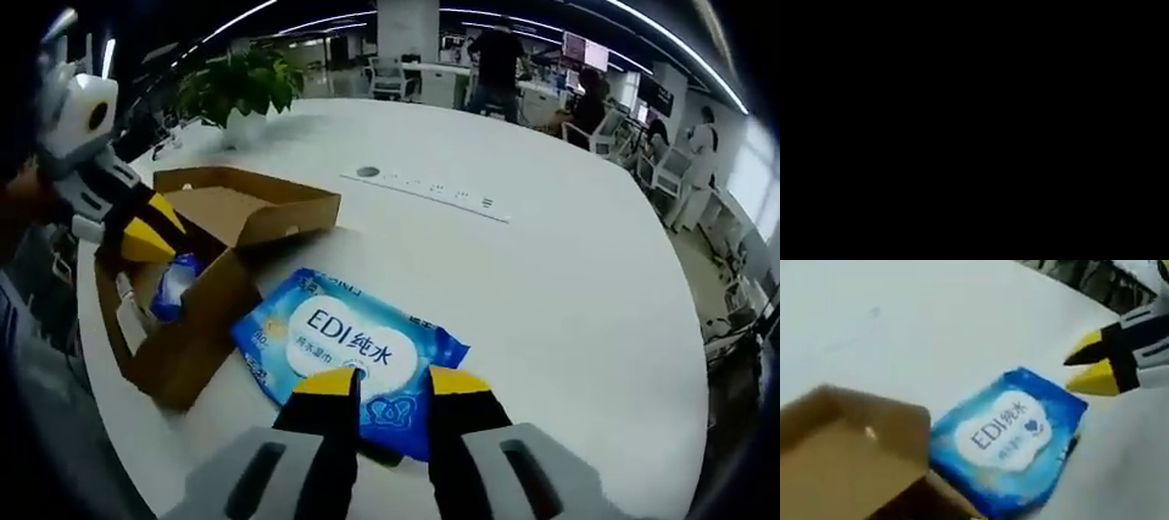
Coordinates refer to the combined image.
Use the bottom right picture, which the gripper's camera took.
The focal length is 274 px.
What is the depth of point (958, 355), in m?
0.378
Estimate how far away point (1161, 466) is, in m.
0.277
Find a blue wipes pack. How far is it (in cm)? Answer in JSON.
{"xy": [1009, 437], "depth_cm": 24.9}
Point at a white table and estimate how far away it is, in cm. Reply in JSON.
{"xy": [844, 300], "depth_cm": 45.8}
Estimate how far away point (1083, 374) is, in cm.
20.9
